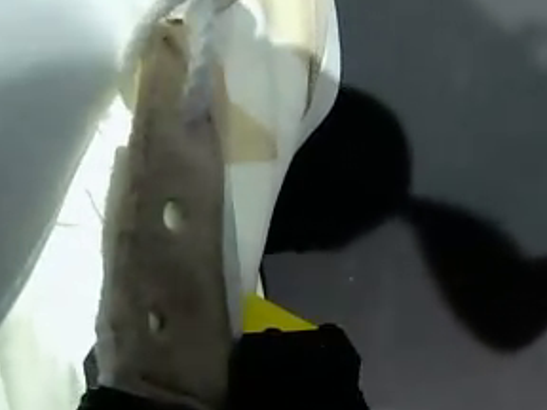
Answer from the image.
From this vantage point, how far off is the spot at pixel 517,122 in meters? 0.151 meters.
What is the direct line distance between the spot at pixel 382,388 and the spot at pixel 489,150 in meters? 0.119 meters.
checking depth order, the spot at pixel 382,388 or the spot at pixel 466,95 nearer the camera? The spot at pixel 466,95.
Find the distance between the spot at pixel 452,150 and the camera. Use meters. 0.155 meters.
What depth would a depth sensor at the camera report for the spot at pixel 348,274 in meters? 0.168 meters.
